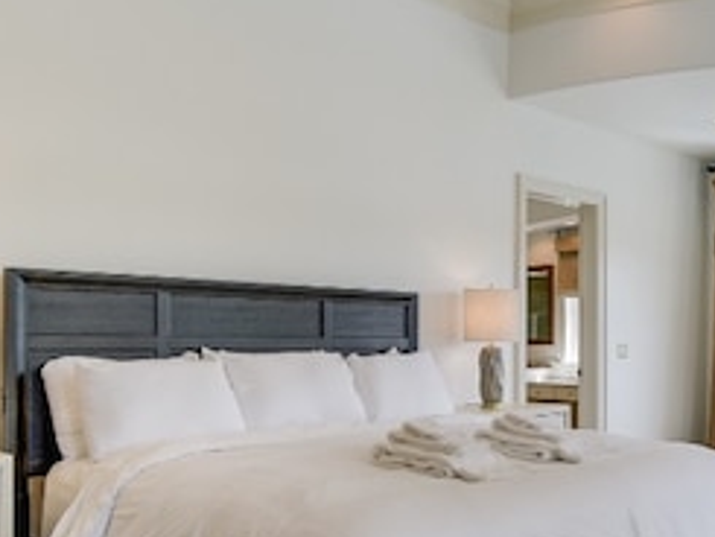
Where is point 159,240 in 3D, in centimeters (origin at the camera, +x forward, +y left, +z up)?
(403, 84, 11)

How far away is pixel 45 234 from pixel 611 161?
396 cm

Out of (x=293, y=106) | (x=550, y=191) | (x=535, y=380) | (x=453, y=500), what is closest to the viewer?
(x=453, y=500)

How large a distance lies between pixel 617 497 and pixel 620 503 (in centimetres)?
2

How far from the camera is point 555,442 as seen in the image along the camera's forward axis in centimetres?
275

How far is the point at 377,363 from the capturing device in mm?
4175

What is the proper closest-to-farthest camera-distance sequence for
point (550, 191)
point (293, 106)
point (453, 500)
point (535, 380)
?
point (453, 500), point (293, 106), point (550, 191), point (535, 380)

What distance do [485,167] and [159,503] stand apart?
3.30 metres

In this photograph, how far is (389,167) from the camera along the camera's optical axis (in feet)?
15.9

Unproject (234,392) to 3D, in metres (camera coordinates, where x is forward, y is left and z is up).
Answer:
(3.67, 0.48, -0.53)

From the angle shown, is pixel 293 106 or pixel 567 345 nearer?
pixel 293 106

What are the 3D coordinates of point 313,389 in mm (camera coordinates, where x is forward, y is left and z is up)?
(3813, 167, -547)

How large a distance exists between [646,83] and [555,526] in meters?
3.47

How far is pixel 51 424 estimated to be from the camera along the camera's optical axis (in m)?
3.55

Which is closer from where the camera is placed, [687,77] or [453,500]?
[453,500]

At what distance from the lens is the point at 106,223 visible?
12.8 feet

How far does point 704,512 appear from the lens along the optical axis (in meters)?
2.54

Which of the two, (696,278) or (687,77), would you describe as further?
(696,278)

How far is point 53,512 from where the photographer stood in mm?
3271

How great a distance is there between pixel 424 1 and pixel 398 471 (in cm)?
329

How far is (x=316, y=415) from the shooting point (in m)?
3.75

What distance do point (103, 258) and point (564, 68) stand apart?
287cm

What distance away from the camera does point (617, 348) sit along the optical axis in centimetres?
603
